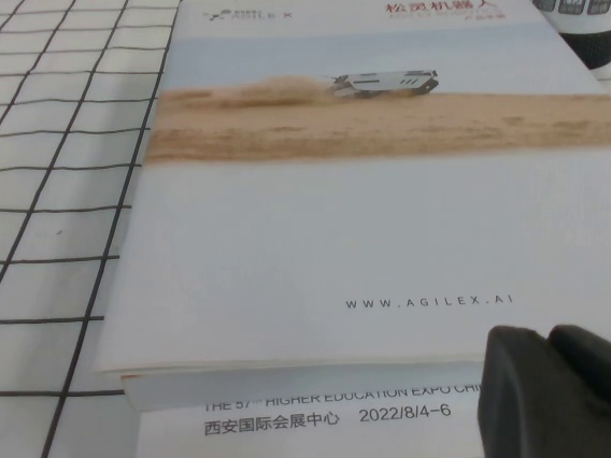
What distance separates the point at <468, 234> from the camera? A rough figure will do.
Around 24 cm
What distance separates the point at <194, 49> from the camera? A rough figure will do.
Around 36 cm
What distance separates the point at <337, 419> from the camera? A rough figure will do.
Around 21 cm
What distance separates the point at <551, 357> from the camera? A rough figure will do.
Around 10 cm
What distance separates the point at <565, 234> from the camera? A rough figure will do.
Around 24 cm
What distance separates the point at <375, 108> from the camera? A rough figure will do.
Around 31 cm
